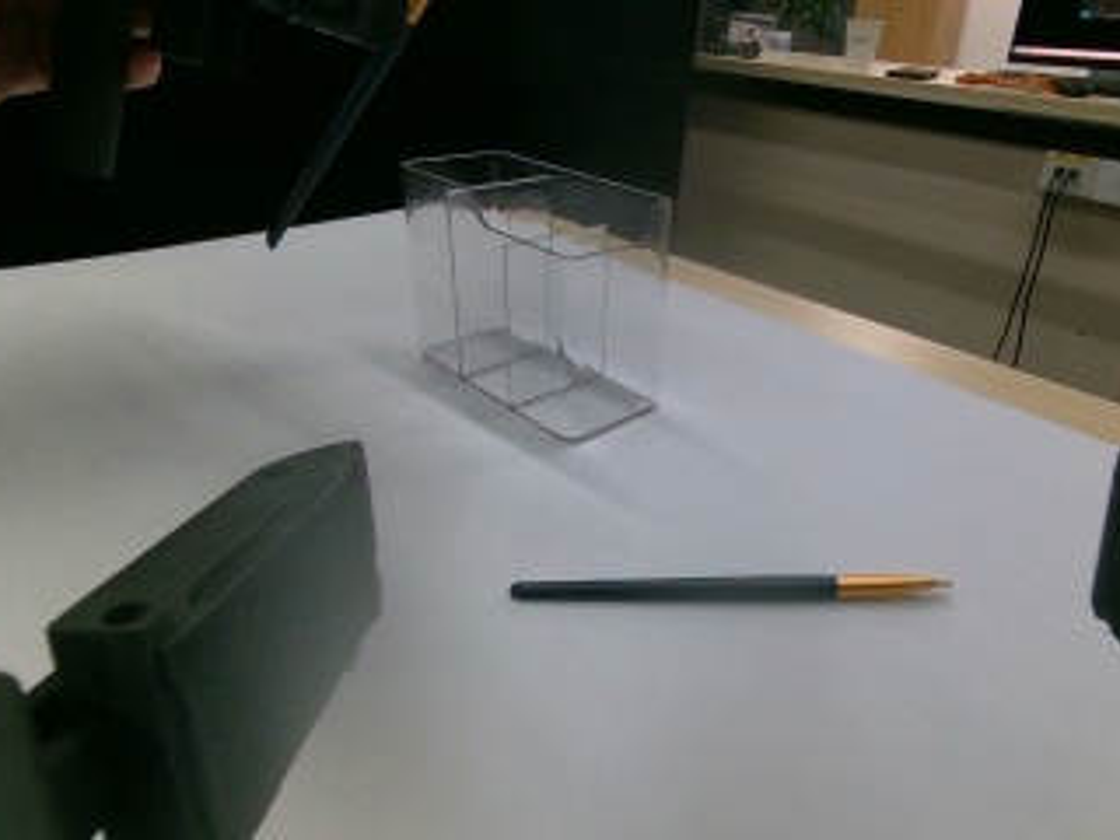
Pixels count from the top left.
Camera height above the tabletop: 18 cm
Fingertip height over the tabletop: 12 cm
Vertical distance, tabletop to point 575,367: 3 cm
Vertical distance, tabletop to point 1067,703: 0 cm
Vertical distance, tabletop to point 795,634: 0 cm
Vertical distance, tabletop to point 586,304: 6 cm
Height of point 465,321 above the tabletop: 4 cm
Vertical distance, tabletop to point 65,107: 13 cm
